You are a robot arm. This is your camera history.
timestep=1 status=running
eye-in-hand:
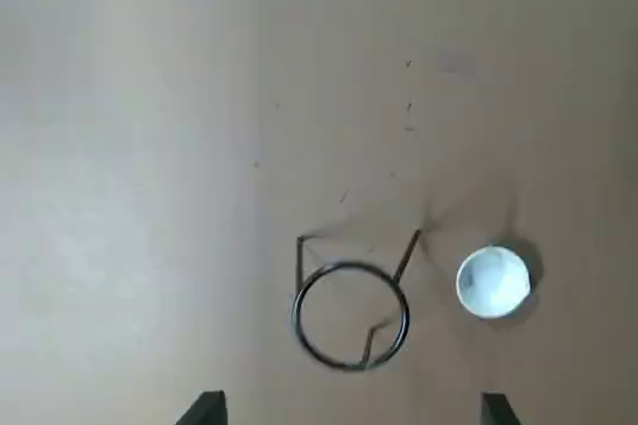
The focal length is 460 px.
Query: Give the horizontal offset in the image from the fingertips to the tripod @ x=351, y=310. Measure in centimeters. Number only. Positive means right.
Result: -2.2
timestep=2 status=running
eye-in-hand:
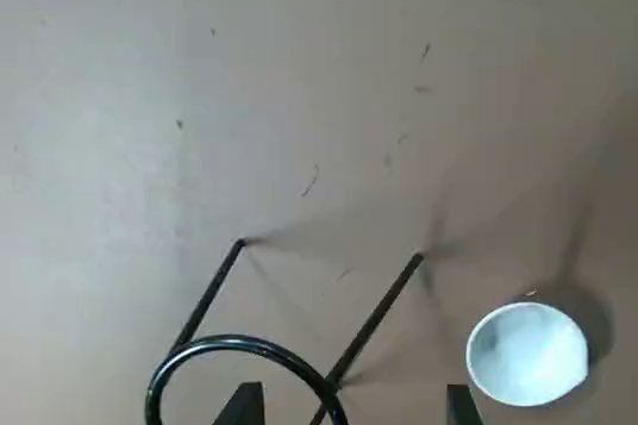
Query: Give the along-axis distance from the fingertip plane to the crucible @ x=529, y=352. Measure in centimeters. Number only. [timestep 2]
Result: 11.4
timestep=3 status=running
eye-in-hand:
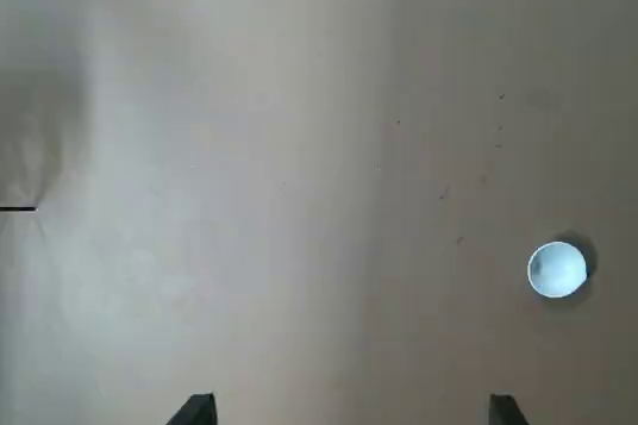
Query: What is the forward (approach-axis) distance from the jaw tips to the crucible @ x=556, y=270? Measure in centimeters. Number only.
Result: 38.9
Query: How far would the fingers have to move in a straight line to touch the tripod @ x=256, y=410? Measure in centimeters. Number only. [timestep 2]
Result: 3.4
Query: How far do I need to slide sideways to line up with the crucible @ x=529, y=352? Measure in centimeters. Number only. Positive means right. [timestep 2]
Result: +9.5
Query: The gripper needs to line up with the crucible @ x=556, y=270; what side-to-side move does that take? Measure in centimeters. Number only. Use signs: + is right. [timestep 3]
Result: +21.3
